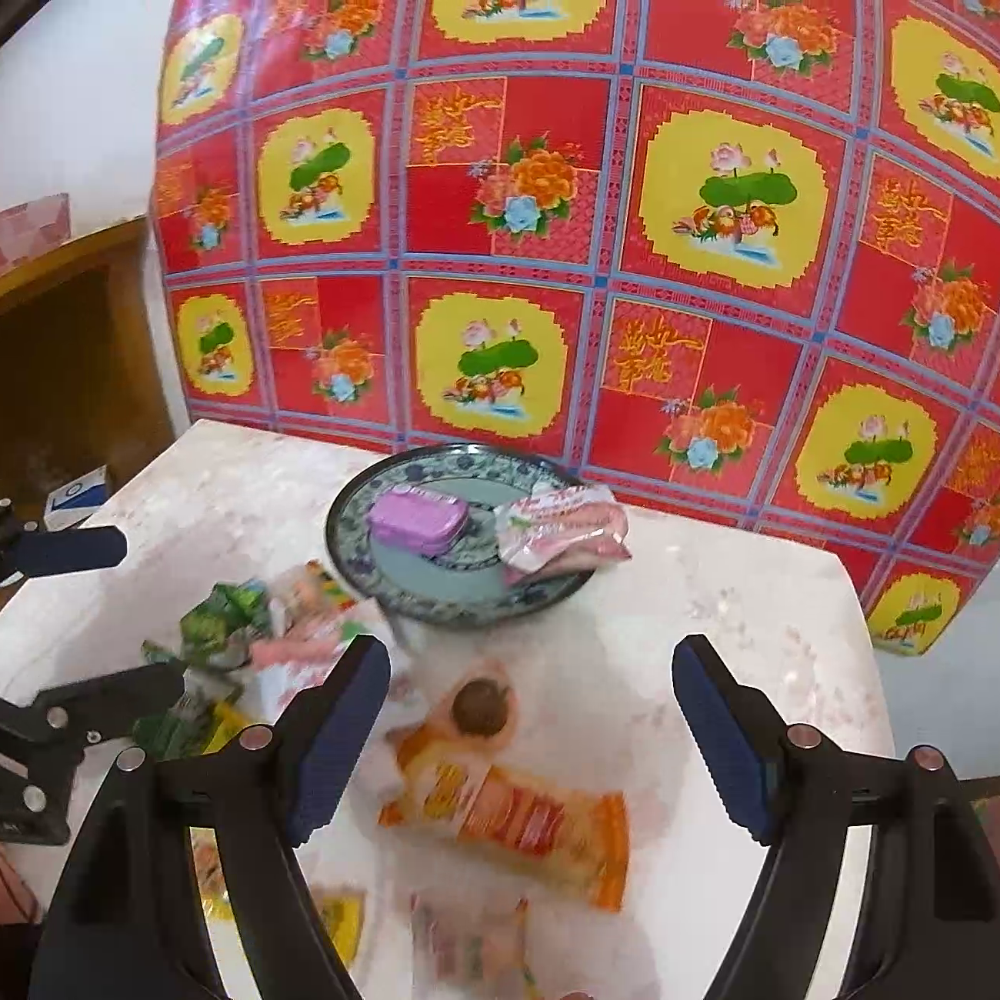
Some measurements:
Given the purple snack at [415, 518] and the round brown snack at [478, 710], the object that is smaller in reality is the round brown snack.
Considering only the image's vertical axis, the way the round brown snack at [478, 710] lies from the purple snack at [415, 518] is down.
